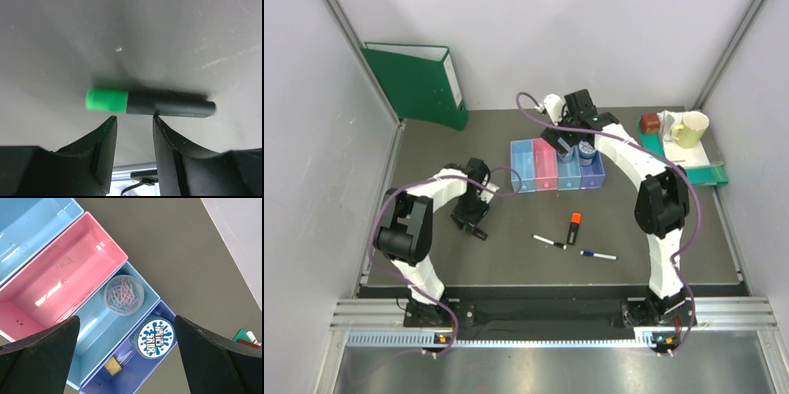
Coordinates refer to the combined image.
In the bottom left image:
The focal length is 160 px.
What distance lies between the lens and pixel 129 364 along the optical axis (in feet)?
0.96

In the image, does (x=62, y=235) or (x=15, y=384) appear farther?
(x=62, y=235)

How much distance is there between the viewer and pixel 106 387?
0.870ft

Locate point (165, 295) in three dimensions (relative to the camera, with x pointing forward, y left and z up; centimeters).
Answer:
(31.5, -6.7, 0.5)

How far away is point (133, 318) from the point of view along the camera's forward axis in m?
0.24

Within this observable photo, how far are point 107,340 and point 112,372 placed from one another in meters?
0.08

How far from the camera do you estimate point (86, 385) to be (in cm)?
22.5

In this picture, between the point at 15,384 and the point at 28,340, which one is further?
the point at 28,340

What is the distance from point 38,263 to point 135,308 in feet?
0.47

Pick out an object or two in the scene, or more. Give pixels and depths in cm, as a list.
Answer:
- tan block (113, 365): 28.3 cm
- light blue bin (24, 226): 22.9 cm
- pink bin (61, 280): 25.1 cm
- purple bin (123, 384): 26.5 cm
- blue-white tub (156, 336): 23.5 cm

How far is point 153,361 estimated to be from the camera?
0.25 metres

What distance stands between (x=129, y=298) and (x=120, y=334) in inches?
2.19

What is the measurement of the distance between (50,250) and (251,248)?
0.35 m

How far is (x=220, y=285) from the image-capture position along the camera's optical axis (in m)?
0.35

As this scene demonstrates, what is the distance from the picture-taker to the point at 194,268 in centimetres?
32.8

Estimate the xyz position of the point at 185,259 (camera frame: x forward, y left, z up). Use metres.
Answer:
(0.319, -0.108, 0.077)

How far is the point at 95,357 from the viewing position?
23.4 centimetres

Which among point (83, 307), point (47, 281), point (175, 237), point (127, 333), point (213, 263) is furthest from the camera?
point (213, 263)
